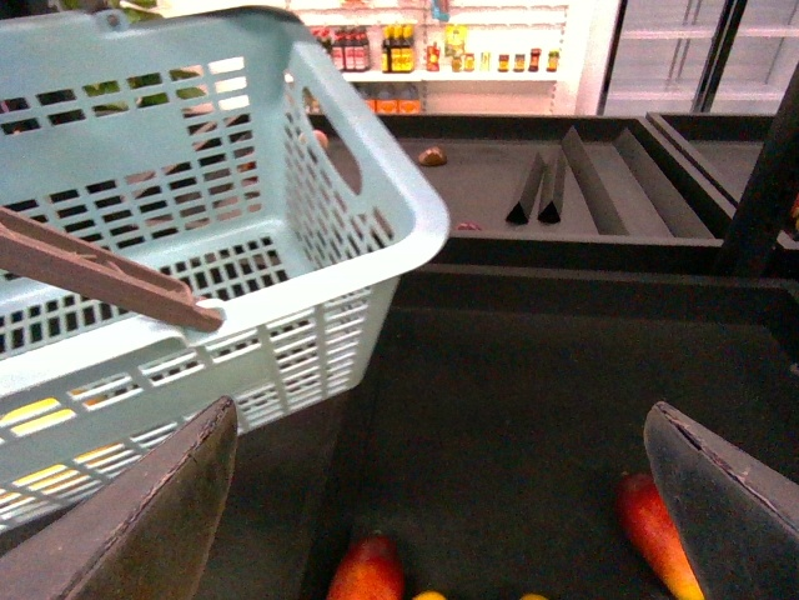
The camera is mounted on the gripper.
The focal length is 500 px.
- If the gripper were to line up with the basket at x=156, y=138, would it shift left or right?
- Left
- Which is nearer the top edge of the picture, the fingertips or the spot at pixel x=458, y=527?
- The fingertips
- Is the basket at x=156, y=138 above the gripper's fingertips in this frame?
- Yes
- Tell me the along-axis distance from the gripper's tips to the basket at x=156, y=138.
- 325 millimetres
